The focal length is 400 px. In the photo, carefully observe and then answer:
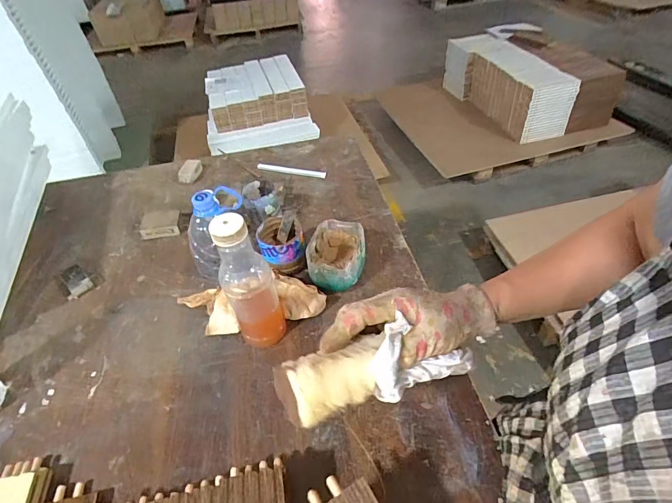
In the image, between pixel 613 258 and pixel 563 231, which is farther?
pixel 563 231

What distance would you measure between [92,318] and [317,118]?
2014mm

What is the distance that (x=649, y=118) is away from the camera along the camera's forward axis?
6.674ft

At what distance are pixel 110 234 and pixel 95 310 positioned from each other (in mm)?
186

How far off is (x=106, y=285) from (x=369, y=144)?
5.398 ft

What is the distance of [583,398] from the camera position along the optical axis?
243 mm

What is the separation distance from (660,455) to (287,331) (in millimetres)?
437

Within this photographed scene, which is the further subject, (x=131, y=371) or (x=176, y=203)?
(x=176, y=203)

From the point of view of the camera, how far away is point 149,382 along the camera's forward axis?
0.532m

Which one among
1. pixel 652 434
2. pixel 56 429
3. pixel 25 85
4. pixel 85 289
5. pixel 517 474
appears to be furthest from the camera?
pixel 25 85

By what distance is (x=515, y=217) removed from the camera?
1.601m

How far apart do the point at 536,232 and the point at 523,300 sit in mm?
1402

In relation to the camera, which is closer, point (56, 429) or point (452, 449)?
point (452, 449)

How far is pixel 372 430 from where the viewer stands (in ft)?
1.520

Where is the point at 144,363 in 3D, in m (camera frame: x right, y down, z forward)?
(-0.267, 0.157, 0.552)

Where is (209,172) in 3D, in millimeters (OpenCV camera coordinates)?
(-285, -178, 895)

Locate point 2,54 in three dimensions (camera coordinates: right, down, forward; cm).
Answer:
(-123.5, -73.1, 146.8)

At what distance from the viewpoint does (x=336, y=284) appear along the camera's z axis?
589mm

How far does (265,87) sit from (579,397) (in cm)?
209.1

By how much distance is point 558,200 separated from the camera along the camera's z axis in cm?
193.0

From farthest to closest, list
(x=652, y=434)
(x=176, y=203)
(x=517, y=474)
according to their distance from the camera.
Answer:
(x=176, y=203) → (x=517, y=474) → (x=652, y=434)

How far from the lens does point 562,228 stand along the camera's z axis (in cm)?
162.5

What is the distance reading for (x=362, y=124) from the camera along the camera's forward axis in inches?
91.62
